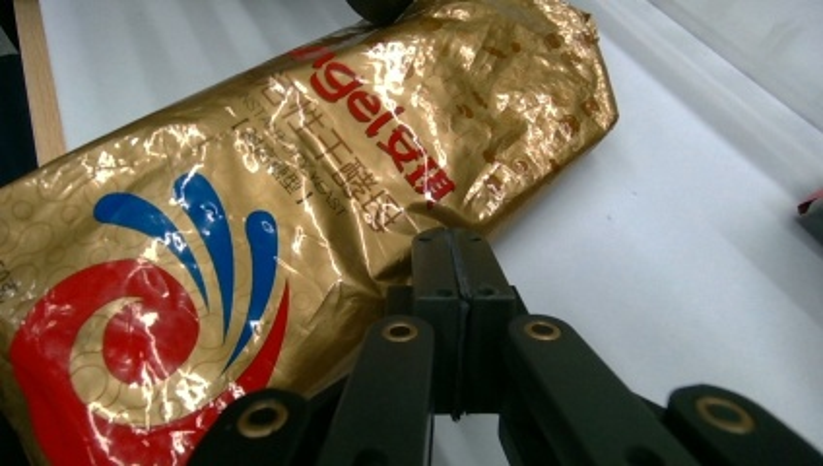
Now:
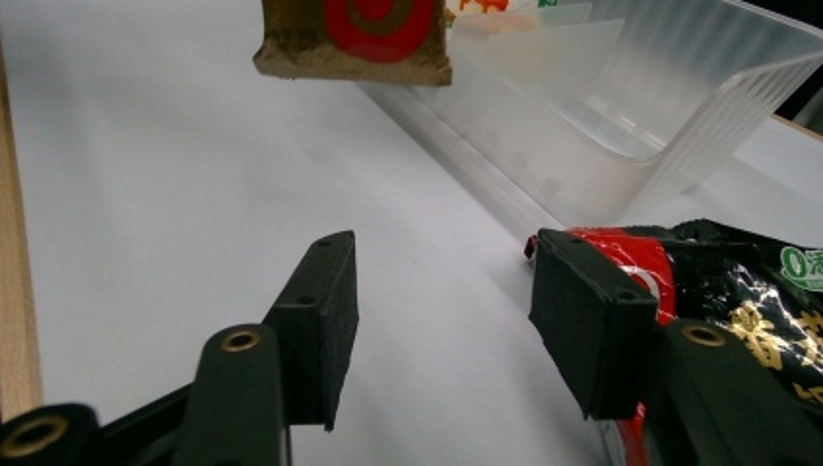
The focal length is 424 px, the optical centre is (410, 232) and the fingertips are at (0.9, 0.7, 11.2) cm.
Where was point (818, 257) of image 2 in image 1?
out of view
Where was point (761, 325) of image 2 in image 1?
out of view
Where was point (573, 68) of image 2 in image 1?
out of view
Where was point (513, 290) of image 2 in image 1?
[767, 258]
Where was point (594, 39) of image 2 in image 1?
out of view
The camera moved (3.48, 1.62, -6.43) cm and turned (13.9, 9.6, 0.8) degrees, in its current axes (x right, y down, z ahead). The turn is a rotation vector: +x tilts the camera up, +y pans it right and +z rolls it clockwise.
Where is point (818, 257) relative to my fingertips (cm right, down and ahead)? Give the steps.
Match in image 1: out of view, so can't triangulate
Depth: about 18.5 cm
Right of the camera: about 18.0 cm
Down from the camera: about 1.1 cm
From the fingertips = (right, down, depth) - fingertips = (18.0, 1.1, 18.5) - (0.9, 0.7, 11.2) = (17.1, 0.4, 7.3) cm
Between the fingers? no
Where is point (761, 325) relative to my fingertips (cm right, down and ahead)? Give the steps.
Match in image 1: out of view, so can't triangulate
Depth: about 16.2 cm
Right of the camera: about 13.6 cm
Down from the camera: about 3.6 cm
From the fingertips = (right, down, depth) - fingertips = (13.6, 3.6, 16.2) - (0.9, 0.7, 11.2) = (12.7, 2.9, 5.0) cm
Between the fingers? no
